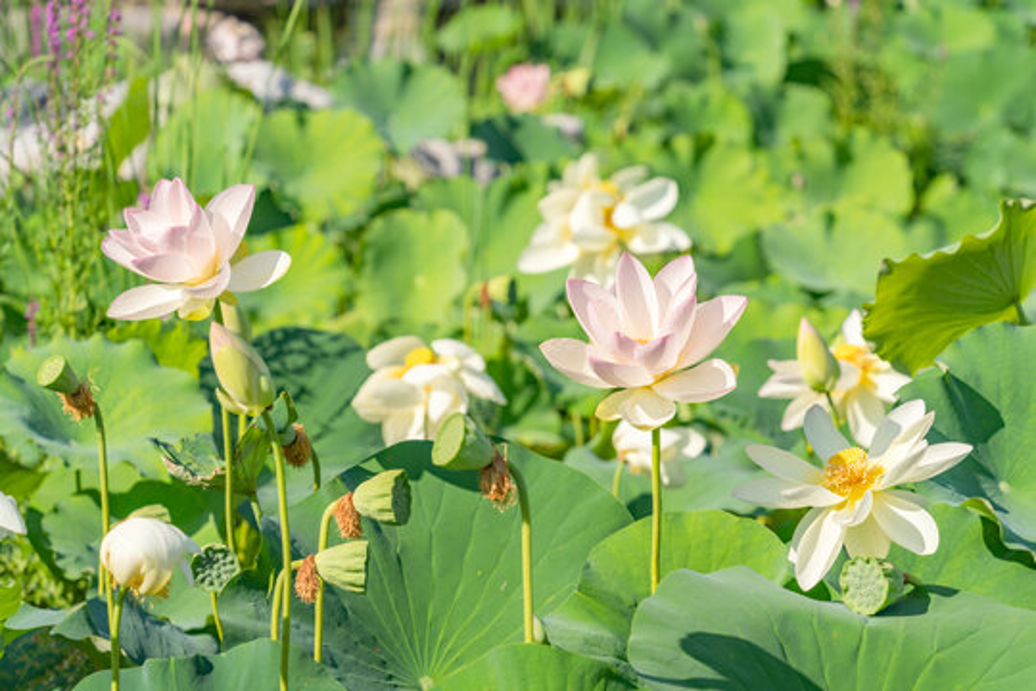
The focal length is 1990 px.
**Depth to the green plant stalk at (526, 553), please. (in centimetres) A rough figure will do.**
180 cm

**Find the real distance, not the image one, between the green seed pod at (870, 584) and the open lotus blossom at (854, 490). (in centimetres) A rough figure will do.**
9 cm

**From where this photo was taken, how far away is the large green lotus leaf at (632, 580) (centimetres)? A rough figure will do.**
192 cm

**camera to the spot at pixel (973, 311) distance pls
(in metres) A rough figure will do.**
2.24 m

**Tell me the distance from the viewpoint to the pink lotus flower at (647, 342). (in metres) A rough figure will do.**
1.78 m

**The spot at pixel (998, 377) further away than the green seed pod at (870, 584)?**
yes

